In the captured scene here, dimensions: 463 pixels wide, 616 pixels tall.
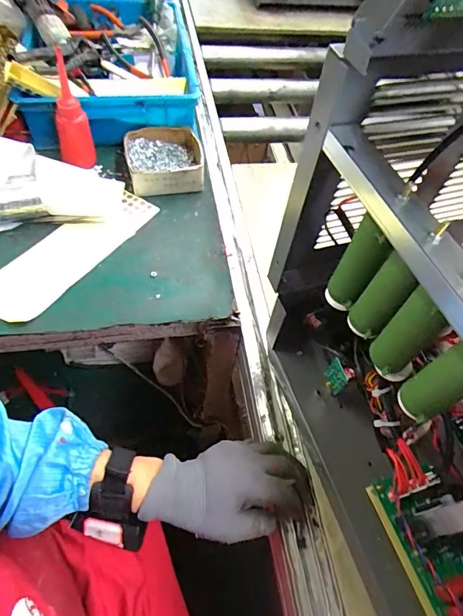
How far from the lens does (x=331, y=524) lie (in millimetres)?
416

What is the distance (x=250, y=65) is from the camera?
1.021 m

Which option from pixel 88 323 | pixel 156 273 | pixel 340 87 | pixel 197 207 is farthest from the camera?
pixel 197 207

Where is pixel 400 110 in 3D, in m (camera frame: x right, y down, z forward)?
(0.134, -0.156, 0.328)

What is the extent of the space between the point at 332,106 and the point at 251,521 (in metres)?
0.354

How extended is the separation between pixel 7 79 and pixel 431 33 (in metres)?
0.553

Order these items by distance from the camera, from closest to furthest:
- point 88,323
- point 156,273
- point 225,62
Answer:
point 88,323 < point 156,273 < point 225,62

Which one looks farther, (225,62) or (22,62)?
(225,62)

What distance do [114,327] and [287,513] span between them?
0.900 feet

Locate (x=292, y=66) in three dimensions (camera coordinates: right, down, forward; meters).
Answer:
(0.152, -0.604, 1.038)

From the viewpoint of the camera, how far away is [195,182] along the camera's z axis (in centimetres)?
62.1

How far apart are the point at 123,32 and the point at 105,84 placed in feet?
0.437

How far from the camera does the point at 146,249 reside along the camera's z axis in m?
0.555

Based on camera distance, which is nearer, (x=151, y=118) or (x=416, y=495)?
(x=416, y=495)

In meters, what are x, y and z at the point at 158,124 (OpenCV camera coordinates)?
(-0.116, -0.293, 0.663)

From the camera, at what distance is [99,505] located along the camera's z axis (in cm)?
36.8

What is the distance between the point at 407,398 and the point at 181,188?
457 mm

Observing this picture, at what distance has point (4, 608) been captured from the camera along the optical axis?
0.244 metres

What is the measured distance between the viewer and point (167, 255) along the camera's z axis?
21.88 inches

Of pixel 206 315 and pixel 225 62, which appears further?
pixel 225 62

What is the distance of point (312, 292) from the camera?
452mm

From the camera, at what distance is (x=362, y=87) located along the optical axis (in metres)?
0.288

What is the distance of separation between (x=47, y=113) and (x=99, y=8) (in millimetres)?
313
